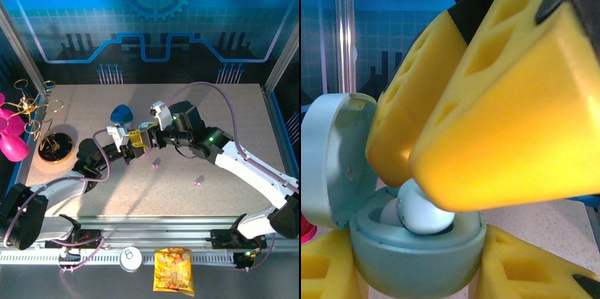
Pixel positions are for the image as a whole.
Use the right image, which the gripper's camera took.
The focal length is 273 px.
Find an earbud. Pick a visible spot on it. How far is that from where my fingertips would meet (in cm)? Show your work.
Where the fingertips would meet: pixel (417, 244), depth ≈ 9.3 cm
Earbud: pixel (424, 218), depth ≈ 6.1 cm
Forward = object depth − fingertip depth = 6.1 − 9.3 = -3.2 cm
Right of the fingertips ≈ 0.1 cm
Down from the fingertips ≈ -1.8 cm
Straight-line distance = √(forward² + right² + down²) = √((-3.2)² + 0.1² + (-1.8)²) = 3.7 cm
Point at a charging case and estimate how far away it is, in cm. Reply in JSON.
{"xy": [414, 263], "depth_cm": 6.0}
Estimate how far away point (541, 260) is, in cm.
7.1
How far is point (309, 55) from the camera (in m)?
0.707
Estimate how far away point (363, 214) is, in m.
0.073
